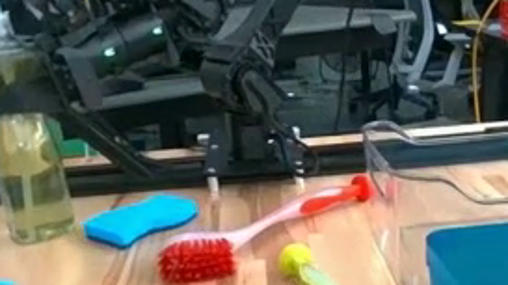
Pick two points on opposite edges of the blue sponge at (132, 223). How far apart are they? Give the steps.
Actual size ≈ 12.0 cm
Opposite edges: (90, 238), (194, 203)
Size in the image = sqrt((194 - 90)^2 + (238 - 203)^2) = 110 px
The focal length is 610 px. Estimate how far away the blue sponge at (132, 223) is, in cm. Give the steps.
Distance = focal length * actual size / size in the image = 610 * 12.0 / 110 = 66.5 cm
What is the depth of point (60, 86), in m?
0.568
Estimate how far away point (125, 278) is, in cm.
54.4
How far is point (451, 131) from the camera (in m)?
0.882
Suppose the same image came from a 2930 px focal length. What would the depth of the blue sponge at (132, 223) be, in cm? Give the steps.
Distance = focal length * actual size / size in the image = 2930 * 12.0 / 110 = 319.6 cm
